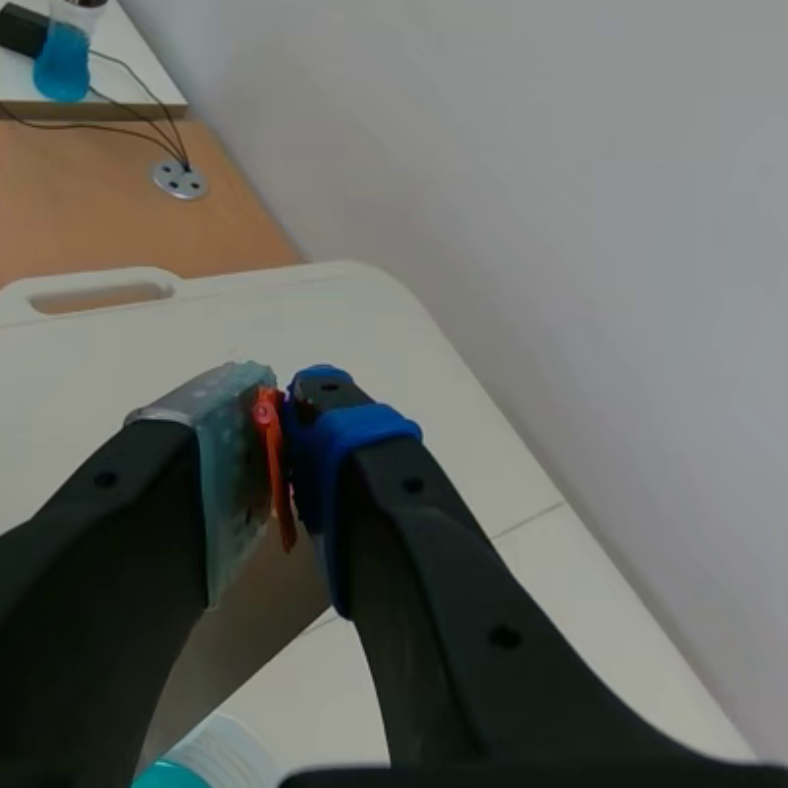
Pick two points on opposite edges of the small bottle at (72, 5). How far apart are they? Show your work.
Physical size ≈ 5.8 cm
Opposite edges: (51, 1), (101, 11)
Apparent size = √((101 - 51)² + (11 - 1)²) = 51 px
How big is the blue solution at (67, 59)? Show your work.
Physical size ≈ 9.0 cm
Opposite edges: (54, 99), (77, 29)
Apparent size = √((77 - 54)² + (99 - 29)²) = 74 px
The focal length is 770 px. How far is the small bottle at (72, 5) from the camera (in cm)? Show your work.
Depth = focal length · physical size / apparent size = 770 · 5.8 / 51 = 87.6 cm
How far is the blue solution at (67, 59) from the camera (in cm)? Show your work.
Depth = focal length · physical size / apparent size = 770 · 9.0 / 74 = 93.6 cm
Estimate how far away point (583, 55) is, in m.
0.652
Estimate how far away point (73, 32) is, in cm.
91.5
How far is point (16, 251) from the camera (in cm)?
78.6
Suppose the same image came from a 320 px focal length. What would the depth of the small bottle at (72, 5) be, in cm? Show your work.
Depth = focal length · physical size / apparent size = 320 · 5.8 / 51 = 36.4 cm
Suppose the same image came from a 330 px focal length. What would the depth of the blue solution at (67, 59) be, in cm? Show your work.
Depth = focal length · physical size / apparent size = 330 · 9.0 / 74 = 40.1 cm
